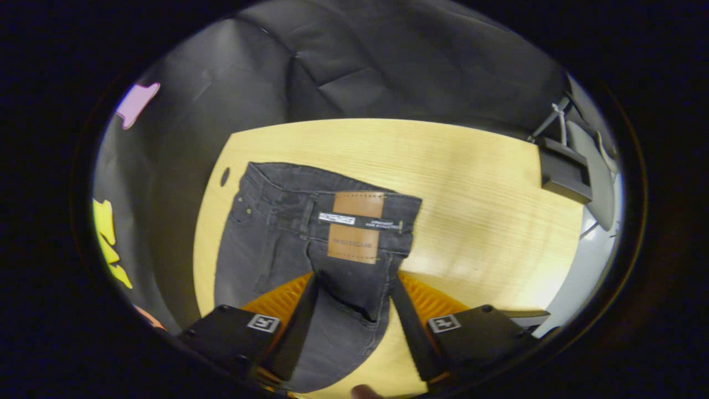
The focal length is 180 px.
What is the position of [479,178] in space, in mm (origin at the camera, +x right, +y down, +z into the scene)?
(106, -25, 124)

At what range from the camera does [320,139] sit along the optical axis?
214 millimetres

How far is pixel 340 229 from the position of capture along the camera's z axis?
0.15 meters

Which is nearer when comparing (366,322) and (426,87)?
(366,322)

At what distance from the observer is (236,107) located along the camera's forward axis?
0.38 m

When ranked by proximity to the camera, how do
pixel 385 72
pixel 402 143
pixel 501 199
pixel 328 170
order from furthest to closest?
1. pixel 385 72
2. pixel 328 170
3. pixel 402 143
4. pixel 501 199

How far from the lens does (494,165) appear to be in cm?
11.9

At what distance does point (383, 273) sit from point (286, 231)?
0.12 metres

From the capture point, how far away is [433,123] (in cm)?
15.4

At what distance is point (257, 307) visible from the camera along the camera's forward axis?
76 mm

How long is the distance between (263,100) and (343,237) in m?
0.58

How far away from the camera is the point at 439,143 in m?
0.15

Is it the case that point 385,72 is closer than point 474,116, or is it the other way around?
point 385,72

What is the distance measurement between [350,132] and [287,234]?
0.15m

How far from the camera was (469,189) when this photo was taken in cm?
12.7

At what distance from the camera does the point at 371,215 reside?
0.14 meters

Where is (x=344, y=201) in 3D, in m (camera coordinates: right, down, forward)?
(-0.010, -0.003, 0.157)

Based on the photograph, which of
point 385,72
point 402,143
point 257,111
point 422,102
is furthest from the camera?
point 422,102

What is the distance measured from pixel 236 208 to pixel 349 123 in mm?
242

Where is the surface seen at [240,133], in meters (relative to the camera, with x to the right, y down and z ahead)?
(-0.318, -0.221, 0.375)

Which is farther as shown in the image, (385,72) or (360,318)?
(385,72)

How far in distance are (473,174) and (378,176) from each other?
8.9 cm
